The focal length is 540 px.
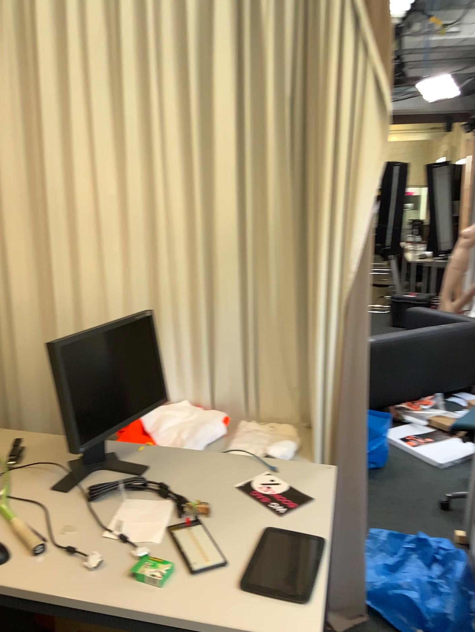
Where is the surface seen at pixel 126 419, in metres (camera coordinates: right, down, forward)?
(-0.39, 0.36, 1.88)

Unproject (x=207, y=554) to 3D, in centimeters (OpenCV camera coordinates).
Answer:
(-8, 61, 139)

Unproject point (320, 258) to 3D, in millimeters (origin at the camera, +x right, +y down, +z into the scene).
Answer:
(295, -206, 1905)

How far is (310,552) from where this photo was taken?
54.6 inches

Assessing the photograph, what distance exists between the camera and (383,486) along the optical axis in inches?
125

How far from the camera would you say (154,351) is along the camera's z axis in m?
2.03

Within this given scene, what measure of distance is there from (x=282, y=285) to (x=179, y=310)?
47cm

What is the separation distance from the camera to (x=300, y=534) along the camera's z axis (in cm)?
147

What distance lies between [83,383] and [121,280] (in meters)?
0.68

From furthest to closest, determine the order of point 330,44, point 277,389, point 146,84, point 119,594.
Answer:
point 277,389
point 146,84
point 330,44
point 119,594

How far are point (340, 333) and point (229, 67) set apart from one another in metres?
1.04

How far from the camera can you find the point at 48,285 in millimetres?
2284

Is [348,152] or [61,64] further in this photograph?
[61,64]

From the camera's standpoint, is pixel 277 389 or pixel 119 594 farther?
pixel 277 389

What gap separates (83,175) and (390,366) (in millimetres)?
2853

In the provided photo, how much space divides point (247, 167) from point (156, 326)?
0.79m

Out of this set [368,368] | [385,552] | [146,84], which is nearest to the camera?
[146,84]

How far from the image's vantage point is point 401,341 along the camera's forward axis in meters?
4.17

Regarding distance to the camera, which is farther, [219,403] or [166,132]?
[219,403]

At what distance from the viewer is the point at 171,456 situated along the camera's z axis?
1.96 metres

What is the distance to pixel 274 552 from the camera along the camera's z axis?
1.38 meters

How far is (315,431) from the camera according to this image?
204 centimetres

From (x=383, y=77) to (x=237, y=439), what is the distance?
146 centimetres
